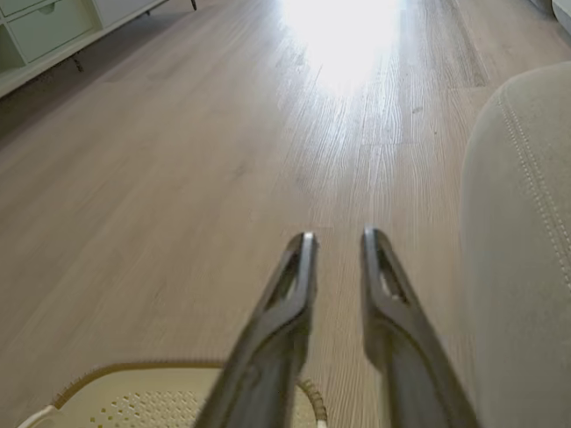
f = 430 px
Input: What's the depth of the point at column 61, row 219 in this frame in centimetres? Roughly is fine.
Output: 105 centimetres
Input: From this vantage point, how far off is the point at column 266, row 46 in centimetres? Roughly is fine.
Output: 177 centimetres
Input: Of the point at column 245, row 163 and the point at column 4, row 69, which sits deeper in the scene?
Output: the point at column 4, row 69
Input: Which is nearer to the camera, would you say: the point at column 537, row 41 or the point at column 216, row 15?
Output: the point at column 537, row 41
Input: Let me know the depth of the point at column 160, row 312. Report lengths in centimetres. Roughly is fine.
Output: 76 centimetres
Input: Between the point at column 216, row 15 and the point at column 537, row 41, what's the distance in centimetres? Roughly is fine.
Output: 168 centimetres
